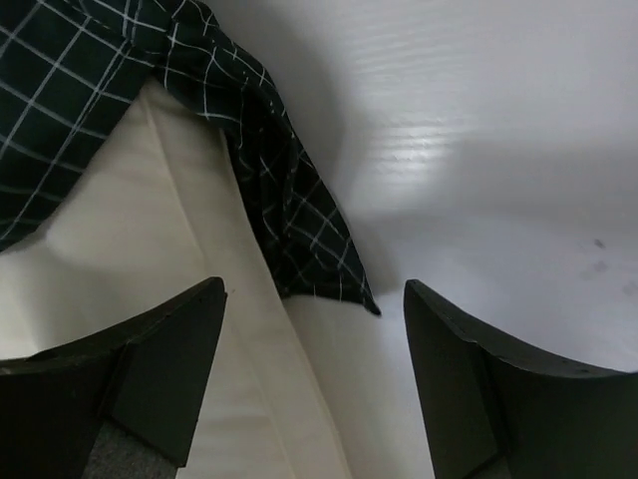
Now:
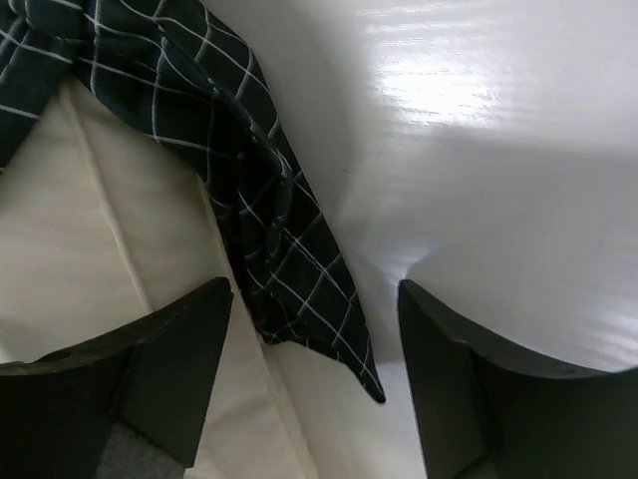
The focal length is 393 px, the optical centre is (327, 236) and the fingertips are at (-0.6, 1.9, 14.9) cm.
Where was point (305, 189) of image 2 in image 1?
[307, 161]
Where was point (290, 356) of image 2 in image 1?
[299, 303]
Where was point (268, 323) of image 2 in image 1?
[281, 272]
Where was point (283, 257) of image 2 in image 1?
[295, 211]
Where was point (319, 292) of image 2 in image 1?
[324, 233]
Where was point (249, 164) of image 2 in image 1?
[267, 135]
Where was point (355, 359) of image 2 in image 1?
[355, 280]
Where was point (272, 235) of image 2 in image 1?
[286, 187]
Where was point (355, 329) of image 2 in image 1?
[352, 261]
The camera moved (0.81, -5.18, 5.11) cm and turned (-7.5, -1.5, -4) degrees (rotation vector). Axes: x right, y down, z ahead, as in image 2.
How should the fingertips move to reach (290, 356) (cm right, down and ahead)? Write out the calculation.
Match in image 1: (299, 303)
Lens distortion: small
With the camera's turn undone = (299, 303) rotated by (7.5, 1.5, 4) degrees = (307, 249)
Disparity in y = 249 − 356 = -107 px
Pixels from centre = 249 − 236 = 13 px
Depth = (focal length × move down − pixels from centre × move ahead) ÷ disparity = (393 × (-5.18) − 13 × 5.11) ÷ (-107) = (-2035.74 − 66.43) ÷ (-107) = -2102.17 ÷ (-107) = 19.6 cm
Right of the camera = (x − centre x) × depth ÷ focal length = (290 − 327) × 19.6 ÷ 393 = -1.8 cm
Down from the camera = (y − centre y) × depth ÷ focal length = (356 − 236) × 19.6 ÷ 393 = 6.0 cm
Offset = (right, down, depth) − fingertips = (-1.8, 6.0, 19.6) − (-0.6, 1.9, 14.9) = (-1.2, 4.1, 4.7) cm
Between the fingers? no
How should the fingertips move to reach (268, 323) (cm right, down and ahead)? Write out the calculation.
Match in image 1: (281, 272)
Lens distortion: small
With the camera's turn undone = (281, 272) rotated by (7.5, 1.5, 4) degrees = (291, 218)
Disparity in y = 218 − 323 = -105 px
Pixels from centre = 218 − 236 = -18 px
Depth = (focal length × move down − pixels from centre × move ahead) ÷ disparity = (393 × (-5.18) − (-18) × 5.11) ÷ (-105) = (-2035.74 − (-91.98)) ÷ (-105) = -1943.76 ÷ (-105) = 18.5 cm
Right of the camera = (x − centre x) × depth ÷ focal length = (268 − 327) × 18.5 ÷ 393 = -2.8 cm
Down from the camera = (y − centre y) × depth ÷ focal length = (323 − 236) × 18.5 ÷ 393 = 4.1 cm
Offset = (right, down, depth) − fingertips = (-2.8, 4.1, 18.5) − (-0.6, 1.9, 14.9) = (-2.2, 2.2, 3.6) cm
Between the fingers? no
